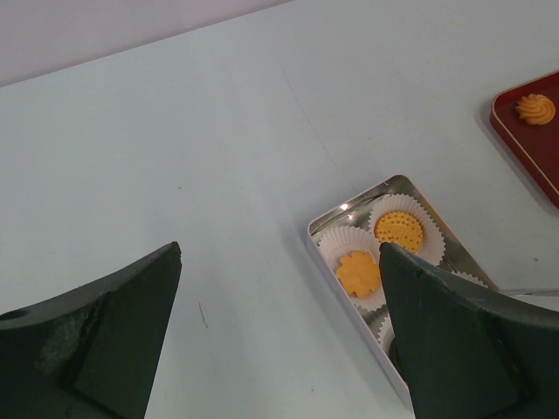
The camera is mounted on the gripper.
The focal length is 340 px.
<question>Along the approach direction, how far is the swirled orange cookie located at (534, 108) past the fingertips?</question>
<answer>258 millimeters</answer>
<question>Along the approach direction, how far is the white fluted paper cup past the fingertips?</question>
<answer>106 millimeters</answer>
<question>Along the approach direction, how far is the flower-shaped orange cookie located at (358, 273) past the fingertips?</question>
<answer>81 millimeters</answer>
<question>Along the approach direction, how far is the open rectangular silver tin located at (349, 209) past the fingertips?</question>
<answer>137 millimeters</answer>
<question>Along the approach direction, how far is the dotted round orange cookie located at (399, 230) past the fingertips?</question>
<answer>121 millimeters</answer>
<question>I need to line up with the white fluted paper cup. How far sideways?</question>
<answer>61 millimeters right</answer>
<question>How far left or right should I steer the arm to line up with the dotted round orange cookie located at (399, 230)?</question>
<answer>120 millimeters right</answer>
